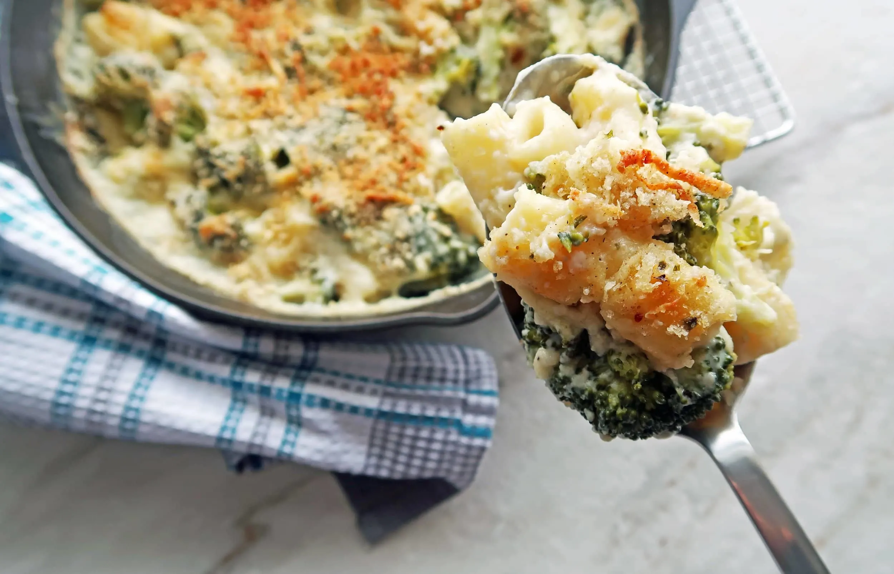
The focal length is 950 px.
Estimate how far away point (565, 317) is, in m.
0.202
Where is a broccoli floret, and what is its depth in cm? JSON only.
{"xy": [629, 383], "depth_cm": 20.0}
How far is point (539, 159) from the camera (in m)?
0.205
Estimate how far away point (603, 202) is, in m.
0.190
